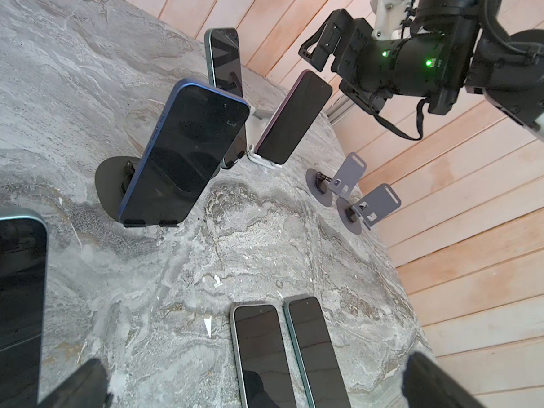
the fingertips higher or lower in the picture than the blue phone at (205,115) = lower
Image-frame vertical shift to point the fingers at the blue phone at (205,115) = up
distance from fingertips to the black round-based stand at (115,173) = 29.0cm
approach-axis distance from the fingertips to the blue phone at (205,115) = 18.0cm
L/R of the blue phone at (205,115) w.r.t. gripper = left
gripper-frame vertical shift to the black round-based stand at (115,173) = 3.6cm down
